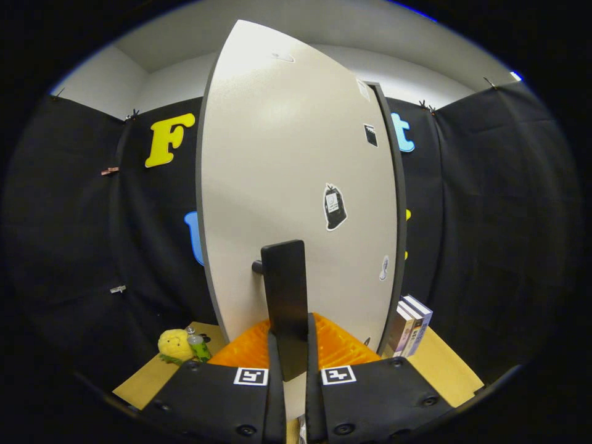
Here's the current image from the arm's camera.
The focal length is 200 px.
In three-dimensional space, how far apart are the small green bottle at pixel (198, 346) and point (185, 149)?
approx. 0.922 m

What's the z-distance of point (190, 98) from the camera?
approx. 0.765 m

Check whether the distance from the camera to the small green bottle at pixel (198, 346) exceeds 0.2 m. Answer yes or no.
yes

